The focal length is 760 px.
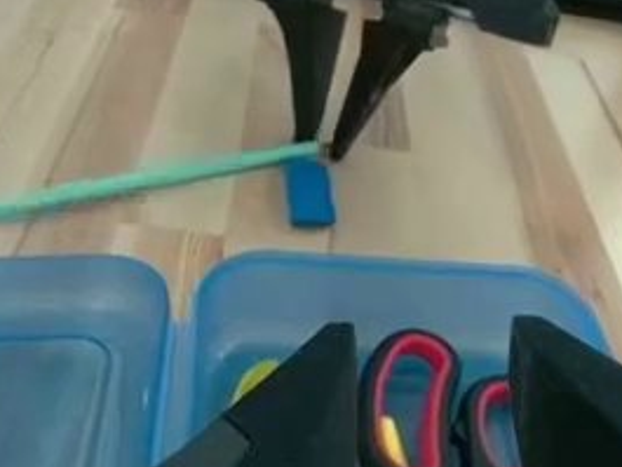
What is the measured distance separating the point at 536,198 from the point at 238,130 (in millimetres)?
154

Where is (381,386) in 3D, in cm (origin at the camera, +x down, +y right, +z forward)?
(5.0, 2.4, 25.1)

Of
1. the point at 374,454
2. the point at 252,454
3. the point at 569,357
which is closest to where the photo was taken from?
the point at 252,454

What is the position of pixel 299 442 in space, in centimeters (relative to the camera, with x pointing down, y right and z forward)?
(1.9, -0.1, 6.9)

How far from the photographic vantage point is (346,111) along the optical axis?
361mm

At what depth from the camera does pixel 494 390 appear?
0.261m

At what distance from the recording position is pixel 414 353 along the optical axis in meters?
0.268

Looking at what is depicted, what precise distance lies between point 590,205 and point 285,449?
34.3 cm

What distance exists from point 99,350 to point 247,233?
0.289 feet

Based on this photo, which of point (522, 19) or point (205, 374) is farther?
point (522, 19)

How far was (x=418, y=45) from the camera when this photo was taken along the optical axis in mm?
336

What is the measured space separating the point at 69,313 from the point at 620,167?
0.982 feet

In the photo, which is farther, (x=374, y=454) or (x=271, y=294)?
(x=271, y=294)

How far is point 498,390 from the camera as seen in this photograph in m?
0.263

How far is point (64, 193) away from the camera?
32.4 cm

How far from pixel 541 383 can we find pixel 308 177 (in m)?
0.269

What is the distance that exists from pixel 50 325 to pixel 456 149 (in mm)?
228

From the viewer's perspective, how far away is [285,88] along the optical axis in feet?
1.385

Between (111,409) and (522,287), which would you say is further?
(522,287)

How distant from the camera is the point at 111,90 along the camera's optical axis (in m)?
0.395

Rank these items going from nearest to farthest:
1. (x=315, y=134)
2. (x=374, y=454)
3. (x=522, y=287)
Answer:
1. (x=374, y=454)
2. (x=522, y=287)
3. (x=315, y=134)

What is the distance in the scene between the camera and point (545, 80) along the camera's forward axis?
1.564 feet

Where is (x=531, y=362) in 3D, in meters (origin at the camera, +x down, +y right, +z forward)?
(0.016, 0.027, 0.092)
